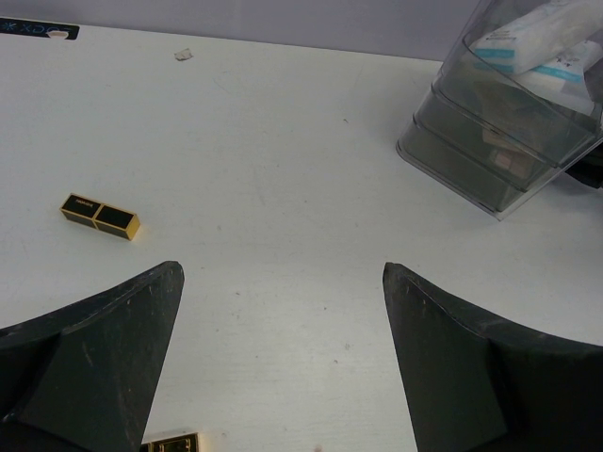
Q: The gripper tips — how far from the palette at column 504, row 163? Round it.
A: 0.41m
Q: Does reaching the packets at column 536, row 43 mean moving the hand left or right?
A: right
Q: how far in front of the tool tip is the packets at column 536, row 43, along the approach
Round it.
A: 0.34m
